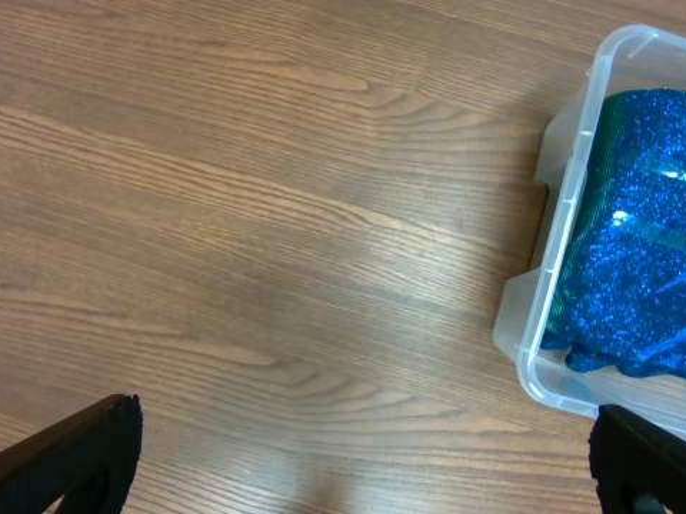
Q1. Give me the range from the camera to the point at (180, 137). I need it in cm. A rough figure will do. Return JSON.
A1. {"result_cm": 46}

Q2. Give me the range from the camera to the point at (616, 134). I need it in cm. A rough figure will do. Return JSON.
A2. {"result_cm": 32}

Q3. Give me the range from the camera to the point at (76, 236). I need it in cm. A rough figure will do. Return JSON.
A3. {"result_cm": 46}

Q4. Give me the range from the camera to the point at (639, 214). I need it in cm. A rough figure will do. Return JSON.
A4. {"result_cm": 32}

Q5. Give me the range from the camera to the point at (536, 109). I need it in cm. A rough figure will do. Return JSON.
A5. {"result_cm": 45}

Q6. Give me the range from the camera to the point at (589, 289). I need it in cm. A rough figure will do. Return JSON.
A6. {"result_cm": 33}

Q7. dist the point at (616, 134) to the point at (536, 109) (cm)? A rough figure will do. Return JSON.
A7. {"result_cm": 14}

